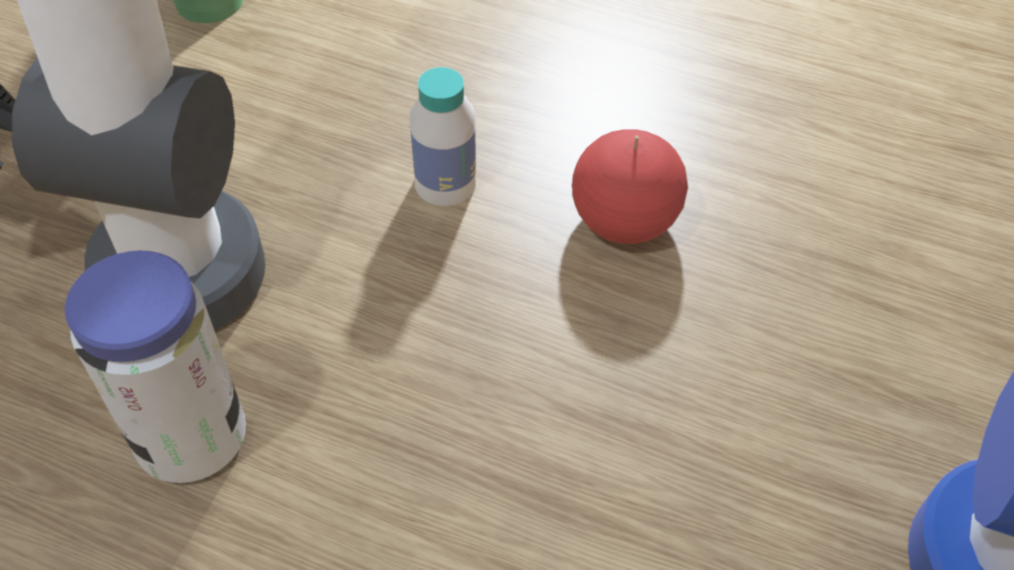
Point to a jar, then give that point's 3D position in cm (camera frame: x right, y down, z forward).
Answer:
[157, 364], at (-17.3, 3.9, 52.4)

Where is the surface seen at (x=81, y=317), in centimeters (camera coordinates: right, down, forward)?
(-20.8, 1.6, 51.7)

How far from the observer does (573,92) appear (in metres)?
0.83

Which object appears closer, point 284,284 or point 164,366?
point 164,366

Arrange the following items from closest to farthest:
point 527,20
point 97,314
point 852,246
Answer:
point 97,314
point 852,246
point 527,20

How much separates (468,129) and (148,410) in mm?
281

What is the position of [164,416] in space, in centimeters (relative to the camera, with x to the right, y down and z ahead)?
(-18.0, 6.9, 55.7)

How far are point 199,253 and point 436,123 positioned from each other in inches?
6.83

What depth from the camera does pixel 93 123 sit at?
1.837 ft

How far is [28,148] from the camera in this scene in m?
0.57

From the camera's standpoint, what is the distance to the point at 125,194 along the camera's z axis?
582 mm

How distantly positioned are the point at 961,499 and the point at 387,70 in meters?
0.52

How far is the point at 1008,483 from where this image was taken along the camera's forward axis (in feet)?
1.59

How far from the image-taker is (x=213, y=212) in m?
0.67

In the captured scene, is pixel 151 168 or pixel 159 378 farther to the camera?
pixel 151 168

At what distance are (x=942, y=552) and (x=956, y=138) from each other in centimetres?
36.6

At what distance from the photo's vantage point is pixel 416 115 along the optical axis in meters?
0.70

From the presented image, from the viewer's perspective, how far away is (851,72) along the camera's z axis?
2.779 feet
